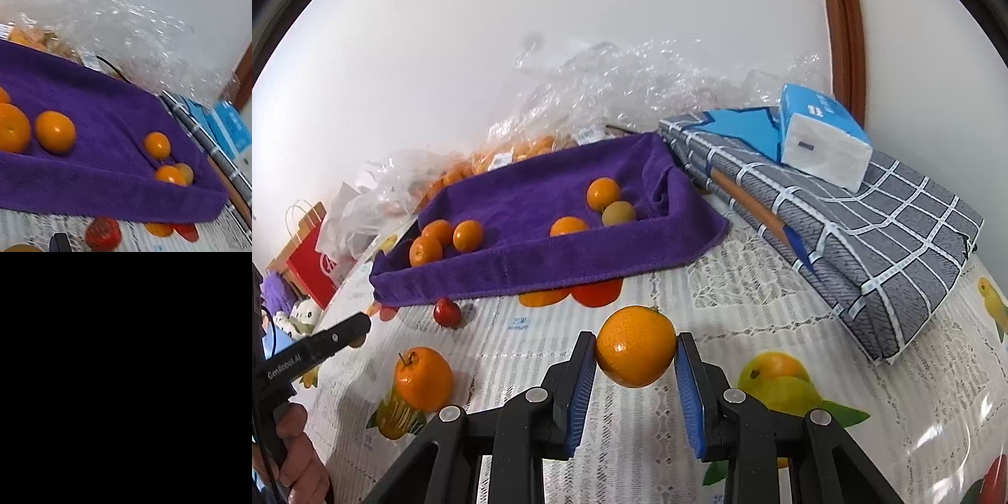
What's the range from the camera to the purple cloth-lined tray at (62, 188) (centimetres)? roughly 18.4cm
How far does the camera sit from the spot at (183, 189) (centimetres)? roughly 26.1cm
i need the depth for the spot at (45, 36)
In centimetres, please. roughly 42.7cm
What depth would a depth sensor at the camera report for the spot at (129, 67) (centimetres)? roughly 50.4cm
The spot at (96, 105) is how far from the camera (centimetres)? roughly 38.2cm
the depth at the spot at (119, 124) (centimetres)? roughly 36.8cm
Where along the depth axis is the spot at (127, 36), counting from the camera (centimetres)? roughly 51.6cm
